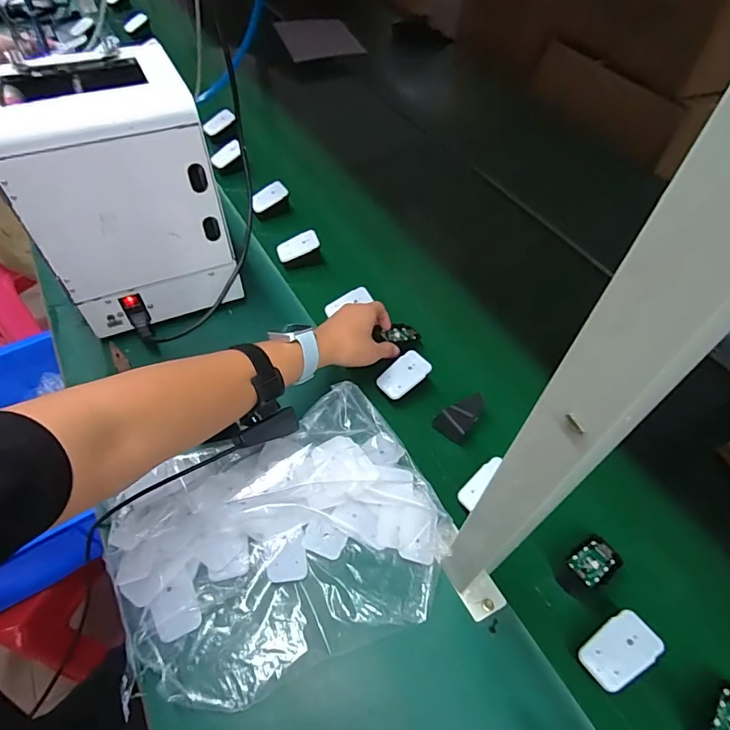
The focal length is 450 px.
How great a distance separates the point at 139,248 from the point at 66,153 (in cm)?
12.1

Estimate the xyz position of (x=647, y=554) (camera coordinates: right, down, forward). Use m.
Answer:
(0.329, 0.225, 0.504)

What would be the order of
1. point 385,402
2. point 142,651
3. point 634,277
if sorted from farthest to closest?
point 385,402, point 142,651, point 634,277

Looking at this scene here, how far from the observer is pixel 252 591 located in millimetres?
430

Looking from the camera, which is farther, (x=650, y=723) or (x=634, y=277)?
(x=650, y=723)

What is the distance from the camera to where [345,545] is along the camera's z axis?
1.518ft

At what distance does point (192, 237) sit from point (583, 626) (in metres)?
0.64

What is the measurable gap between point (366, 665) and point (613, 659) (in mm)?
231

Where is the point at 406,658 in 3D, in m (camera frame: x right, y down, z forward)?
(0.040, 0.285, 0.400)

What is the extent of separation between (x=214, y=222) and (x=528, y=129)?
1339 mm

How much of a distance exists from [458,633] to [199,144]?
0.59m

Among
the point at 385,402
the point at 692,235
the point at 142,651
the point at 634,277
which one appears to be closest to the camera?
the point at 692,235

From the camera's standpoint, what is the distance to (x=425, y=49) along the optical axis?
153.1 cm

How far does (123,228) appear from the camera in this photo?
554 millimetres

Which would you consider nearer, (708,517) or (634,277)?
(634,277)

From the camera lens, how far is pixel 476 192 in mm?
1766

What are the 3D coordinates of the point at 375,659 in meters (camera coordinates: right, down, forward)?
(0.009, 0.284, 0.396)

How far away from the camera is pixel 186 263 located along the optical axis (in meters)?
0.62

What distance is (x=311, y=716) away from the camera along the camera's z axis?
1.208ft

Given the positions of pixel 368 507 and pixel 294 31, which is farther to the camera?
pixel 294 31

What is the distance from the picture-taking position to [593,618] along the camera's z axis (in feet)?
1.44

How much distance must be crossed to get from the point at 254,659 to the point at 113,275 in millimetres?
484

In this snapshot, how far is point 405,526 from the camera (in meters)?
0.47
